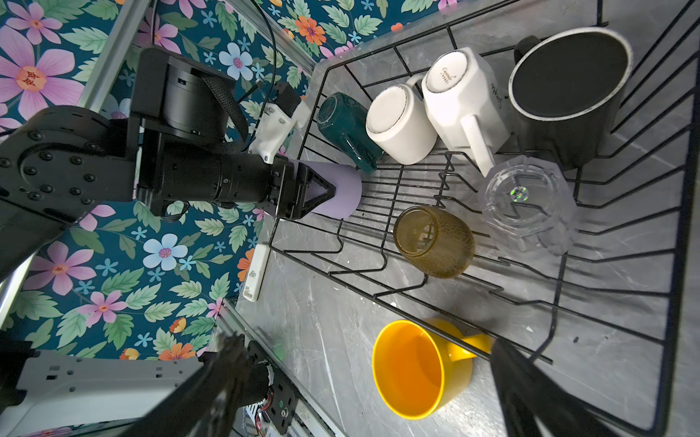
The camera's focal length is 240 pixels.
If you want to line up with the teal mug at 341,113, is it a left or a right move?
Left.
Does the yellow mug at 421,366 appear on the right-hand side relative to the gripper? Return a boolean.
True
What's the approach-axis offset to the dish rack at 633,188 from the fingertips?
16.3 cm.
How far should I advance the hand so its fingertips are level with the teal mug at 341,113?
33.4 cm.
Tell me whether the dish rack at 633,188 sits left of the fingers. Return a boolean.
False
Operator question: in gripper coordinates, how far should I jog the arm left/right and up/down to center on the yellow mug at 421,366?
Right by 7.3 cm and down by 22.4 cm.
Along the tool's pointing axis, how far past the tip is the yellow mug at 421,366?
13.6 cm.
